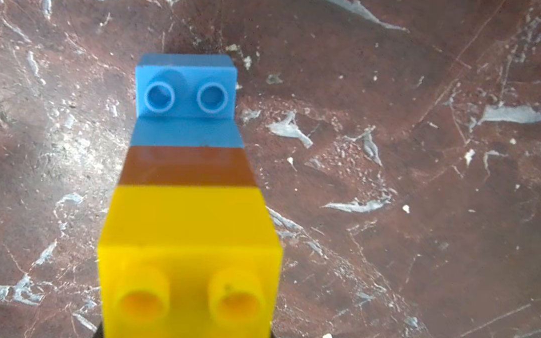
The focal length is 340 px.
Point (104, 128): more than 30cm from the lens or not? no
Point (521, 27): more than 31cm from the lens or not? no
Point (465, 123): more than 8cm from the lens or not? yes
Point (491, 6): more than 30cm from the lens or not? no
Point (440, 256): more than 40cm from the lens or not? no
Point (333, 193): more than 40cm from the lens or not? no
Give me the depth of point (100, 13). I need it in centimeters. Maybe 13.3cm.
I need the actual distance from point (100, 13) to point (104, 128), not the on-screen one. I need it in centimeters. Estimated: 5.3cm.
